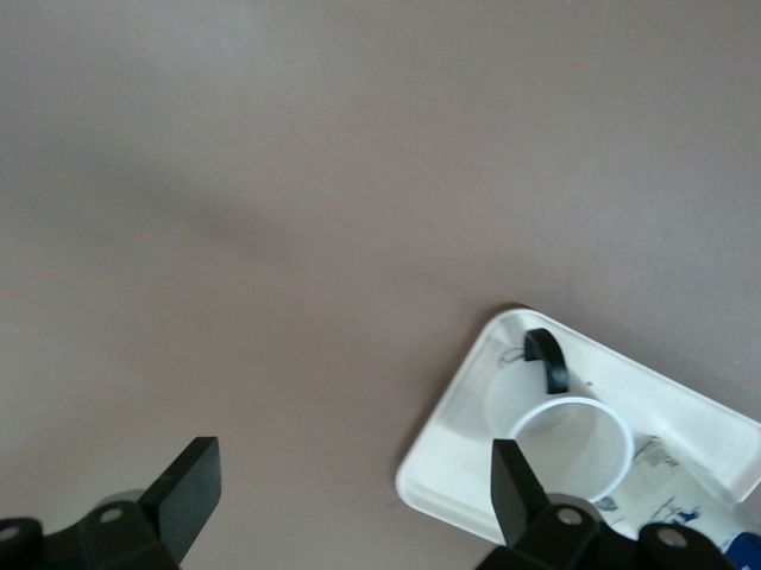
Input: Suppose the image is a map with north at the top. Is the black handle north of the cup?
Output: yes
Input: Imagine wiping the image blank with a sideways stroke beginning at the left border. Does the black handle vanish ahead of the centre point?
Output: no
Input: If the robot must leave behind whichever item appears nearer the top of the photo, which of the cup or the black handle does it take?
Output: the cup
Input: Going to the cup and then back again, does the gripper move leftward first, in the camera's view?
Output: no
Input: Would it be wrong to say the cup is in the right half of the picture?
Output: no
